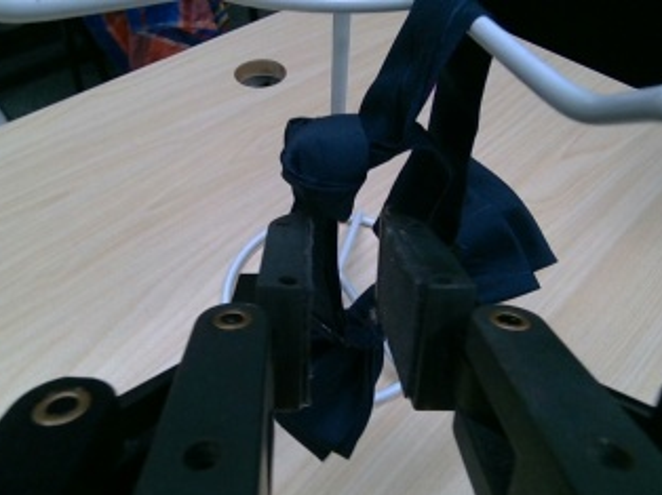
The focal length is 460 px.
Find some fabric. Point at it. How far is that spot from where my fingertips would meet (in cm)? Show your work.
Where the fingertips would meet: at (355, 261), depth: about 11.2 cm
Fabric: at (142, 34), depth: about 89.9 cm
Ahead = object depth - fingertip depth = 89.9 - 11.2 = 78.7 cm
Right of the fingertips: about -35.0 cm
Down from the fingertips: about -43.4 cm
Distance = sqrt(ahead^2 + right^2 + down^2) = sqrt(78.7^2 + (-35.0)^2 + (-43.4)^2) = 96.4 cm
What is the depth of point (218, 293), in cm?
28.5
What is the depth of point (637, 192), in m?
0.346
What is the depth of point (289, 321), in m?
0.080
